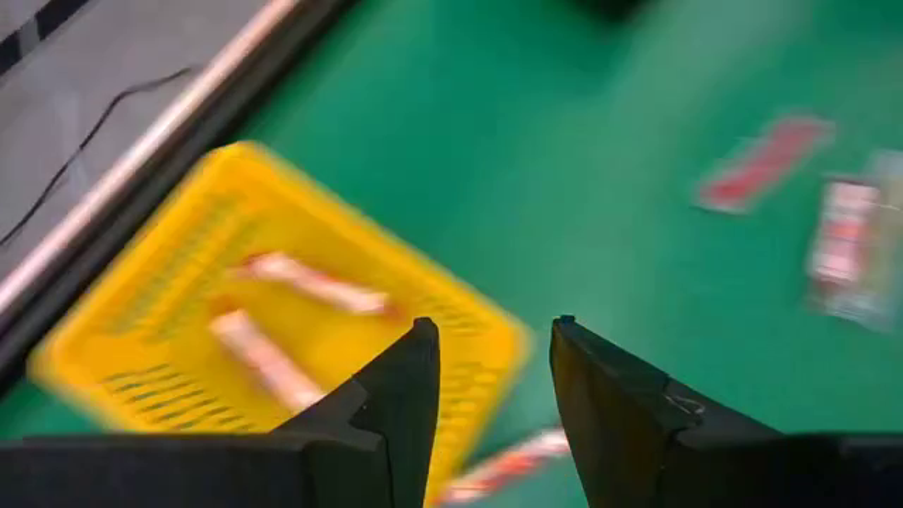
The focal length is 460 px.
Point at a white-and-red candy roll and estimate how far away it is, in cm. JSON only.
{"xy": [274, 265], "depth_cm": 22.6}
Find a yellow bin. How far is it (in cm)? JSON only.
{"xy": [133, 360], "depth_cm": 19.9}
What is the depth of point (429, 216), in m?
0.252
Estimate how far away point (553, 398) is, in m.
0.236
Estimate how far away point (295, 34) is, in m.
0.256
